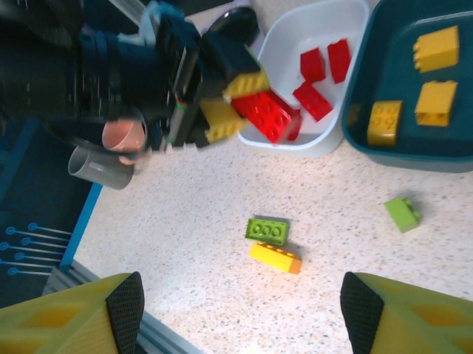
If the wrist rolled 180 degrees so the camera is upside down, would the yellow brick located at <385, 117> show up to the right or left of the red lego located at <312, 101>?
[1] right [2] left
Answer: [2] left
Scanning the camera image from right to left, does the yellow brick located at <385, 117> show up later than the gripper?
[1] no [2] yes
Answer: [1] no
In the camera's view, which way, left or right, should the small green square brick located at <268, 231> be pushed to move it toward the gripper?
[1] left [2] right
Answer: [1] left
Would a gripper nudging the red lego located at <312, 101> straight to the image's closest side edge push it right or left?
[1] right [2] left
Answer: [1] right
